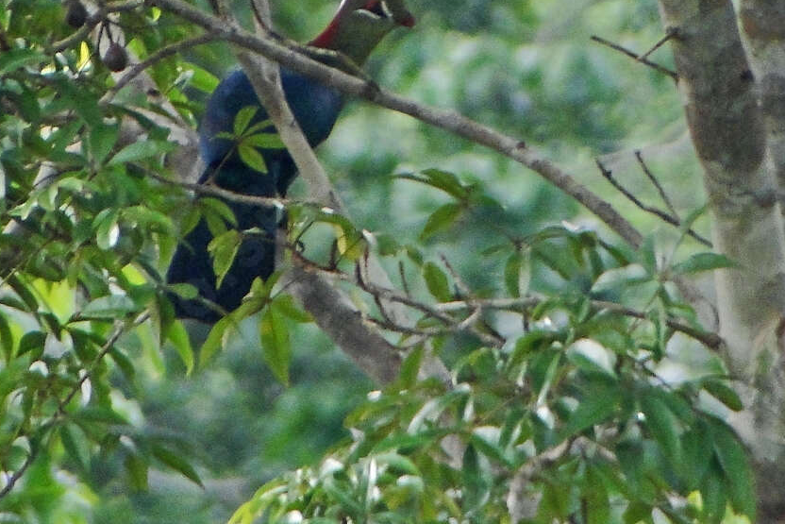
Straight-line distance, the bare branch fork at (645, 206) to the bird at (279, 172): 0.77 m.
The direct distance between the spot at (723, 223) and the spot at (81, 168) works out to 0.53 m.
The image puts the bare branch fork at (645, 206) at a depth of 1.80 m.
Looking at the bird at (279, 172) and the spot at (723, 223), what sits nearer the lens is the spot at (723, 223).
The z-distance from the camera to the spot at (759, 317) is 1.73 m.
